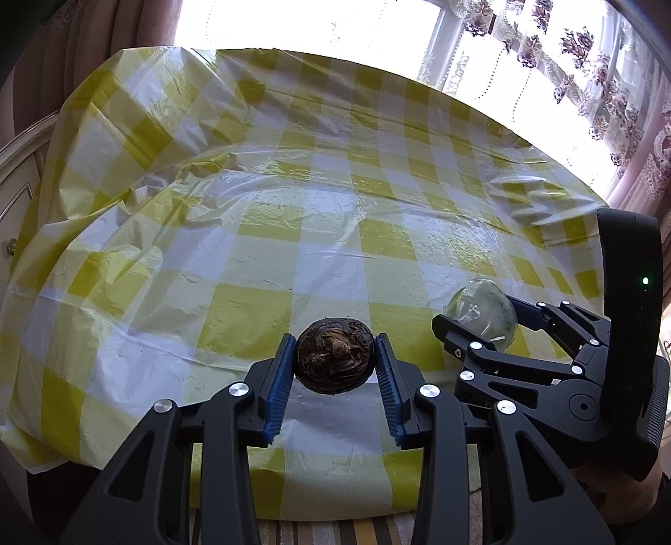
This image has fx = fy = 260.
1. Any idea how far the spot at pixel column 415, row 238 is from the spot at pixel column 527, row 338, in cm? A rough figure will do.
17 centimetres
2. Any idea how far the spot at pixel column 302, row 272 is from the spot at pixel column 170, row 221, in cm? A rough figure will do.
14 centimetres
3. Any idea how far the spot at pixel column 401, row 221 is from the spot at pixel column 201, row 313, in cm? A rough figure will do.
23 centimetres
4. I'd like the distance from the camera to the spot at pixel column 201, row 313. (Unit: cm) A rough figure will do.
15 centimetres
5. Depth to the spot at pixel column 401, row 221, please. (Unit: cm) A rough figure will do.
29 centimetres
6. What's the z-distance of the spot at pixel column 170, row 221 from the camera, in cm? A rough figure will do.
20 centimetres
